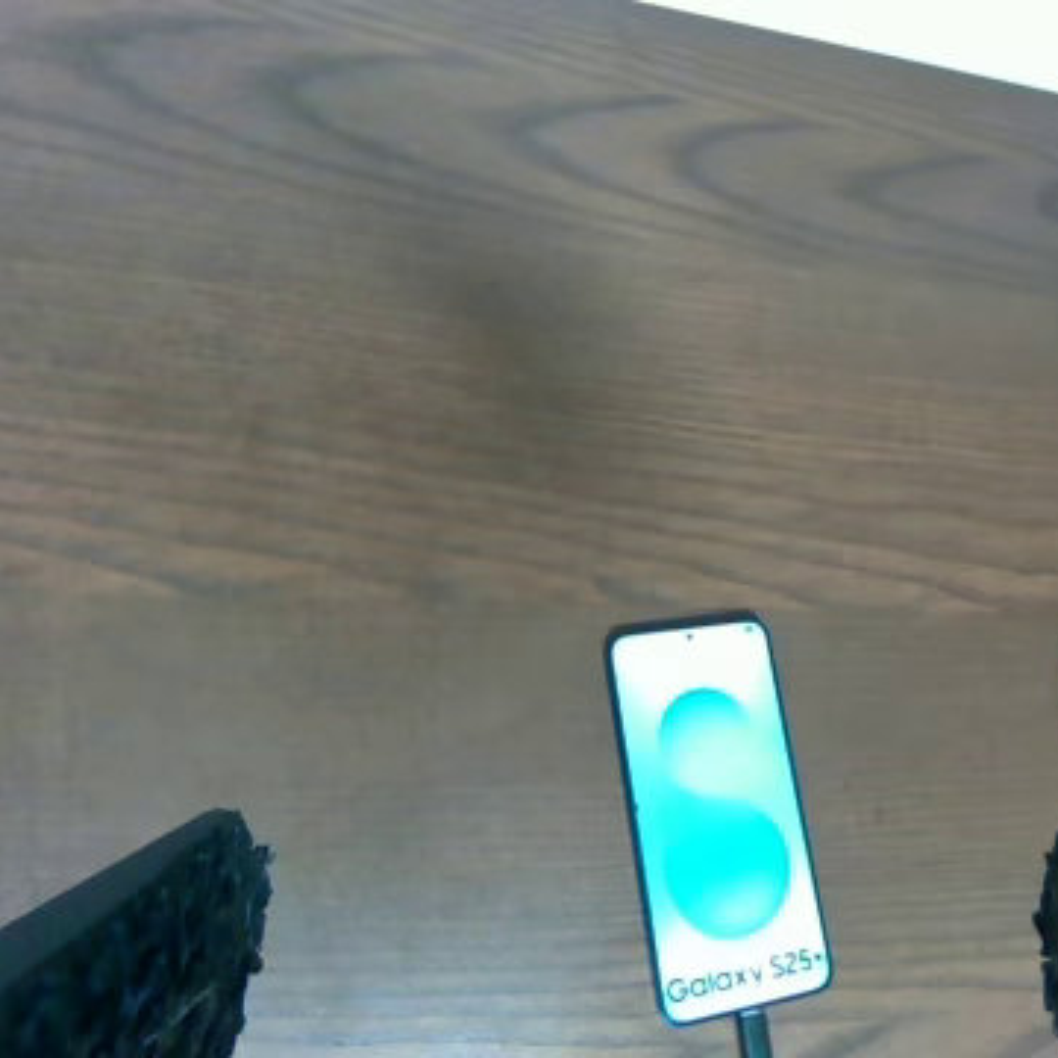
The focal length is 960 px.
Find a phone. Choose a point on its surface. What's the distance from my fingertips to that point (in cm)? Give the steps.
Where the fingertips would meet: pixel (653, 868), depth: about 9.5 cm
Phone: pixel (709, 783), depth: about 40.3 cm
Forward = object depth - fingertip depth = 40.3 - 9.5 = 30.8 cm
Right of the fingertips: about 2.1 cm
Down from the fingertips: about 7.3 cm
Total distance = sqrt(forward^2 + right^2 + down^2) = sqrt(30.8^2 + 2.1^2 + 7.3^2) = 31.7 cm
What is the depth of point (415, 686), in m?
0.387
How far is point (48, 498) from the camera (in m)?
0.366
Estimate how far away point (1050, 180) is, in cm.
59.6
